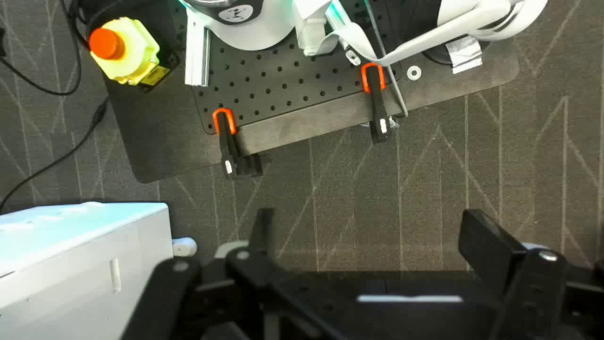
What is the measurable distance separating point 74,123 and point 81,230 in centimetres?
58.8

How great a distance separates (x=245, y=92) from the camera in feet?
1.724

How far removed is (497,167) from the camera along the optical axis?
114.3 cm

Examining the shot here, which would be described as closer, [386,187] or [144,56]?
[144,56]

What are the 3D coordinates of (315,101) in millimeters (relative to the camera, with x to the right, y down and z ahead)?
(17, -103, 512)

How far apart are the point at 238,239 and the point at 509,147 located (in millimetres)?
1001

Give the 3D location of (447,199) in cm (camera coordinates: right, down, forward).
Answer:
(48.9, 9.5, 118.0)

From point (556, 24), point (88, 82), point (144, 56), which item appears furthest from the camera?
point (88, 82)

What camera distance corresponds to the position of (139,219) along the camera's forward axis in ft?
3.795

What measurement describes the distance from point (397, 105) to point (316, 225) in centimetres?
82.5

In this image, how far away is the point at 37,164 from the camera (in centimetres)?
142.1

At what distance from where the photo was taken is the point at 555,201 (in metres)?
1.130

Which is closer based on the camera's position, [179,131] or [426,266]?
[179,131]

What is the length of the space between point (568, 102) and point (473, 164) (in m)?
0.335

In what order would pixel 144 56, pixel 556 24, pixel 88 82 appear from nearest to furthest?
pixel 144 56 < pixel 556 24 < pixel 88 82

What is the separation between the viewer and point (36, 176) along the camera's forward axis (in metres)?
1.428

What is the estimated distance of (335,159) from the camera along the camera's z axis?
122.9 cm

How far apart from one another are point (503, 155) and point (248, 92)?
3.150 ft

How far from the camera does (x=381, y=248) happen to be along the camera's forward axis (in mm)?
1241

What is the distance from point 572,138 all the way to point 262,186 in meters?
1.038

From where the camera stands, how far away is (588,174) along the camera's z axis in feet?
3.624

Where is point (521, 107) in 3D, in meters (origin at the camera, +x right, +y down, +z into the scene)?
(0.695, -0.204, 1.110)
